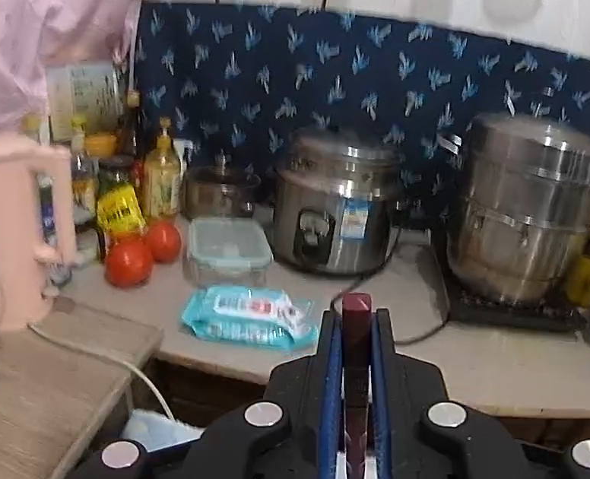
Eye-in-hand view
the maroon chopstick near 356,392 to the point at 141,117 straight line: 45.1 inches
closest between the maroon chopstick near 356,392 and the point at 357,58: the maroon chopstick near 356,392
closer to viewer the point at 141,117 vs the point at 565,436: the point at 565,436
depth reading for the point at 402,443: 2.9 inches
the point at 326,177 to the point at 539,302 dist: 18.5 inches
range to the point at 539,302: 31.3 inches
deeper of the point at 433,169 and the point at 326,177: the point at 433,169
